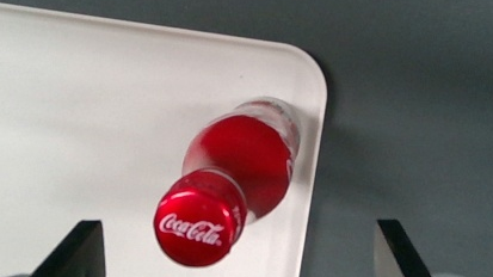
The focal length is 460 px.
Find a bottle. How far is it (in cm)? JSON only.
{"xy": [240, 157], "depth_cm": 20.0}
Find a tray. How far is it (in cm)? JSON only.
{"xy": [28, 123], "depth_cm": 33.9}
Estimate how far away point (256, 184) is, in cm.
19.9
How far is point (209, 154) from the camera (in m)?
0.202
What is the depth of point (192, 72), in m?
0.329
